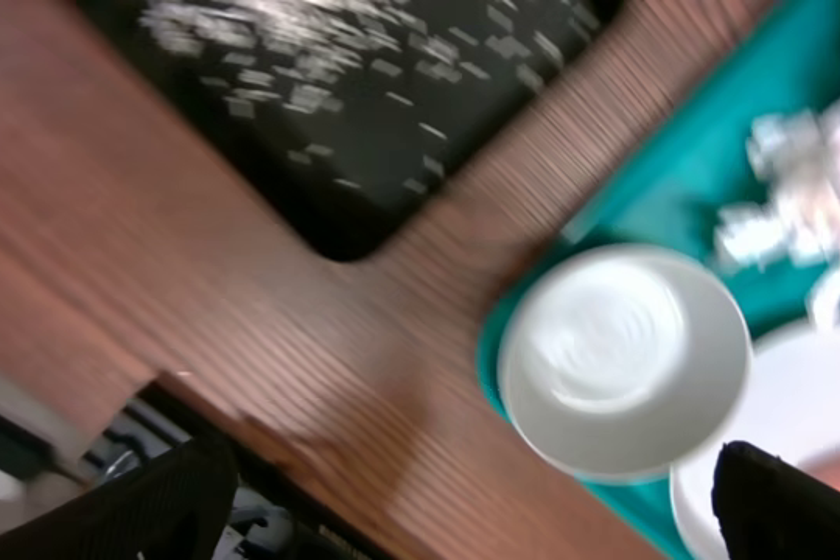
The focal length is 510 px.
fingertips to the small bowl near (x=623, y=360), forward component along the gripper's axis only in mm? Reply in plain English.
163mm in the pointing direction.

How far is it, along the gripper's heading, from the fingertips to the black tray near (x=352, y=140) in mm? Reply in plain English.
It's 191mm.

do i go right to grab the black tray?
Nope

sideways offset the small bowl vs gripper
Answer in mm. Reply in plain English.
Approximately 82mm to the right.

Up or down, and how much, to bring the fingers in line with the black tray in the wrist camera picture in mm? Reply in plain English.
It's 23mm up.

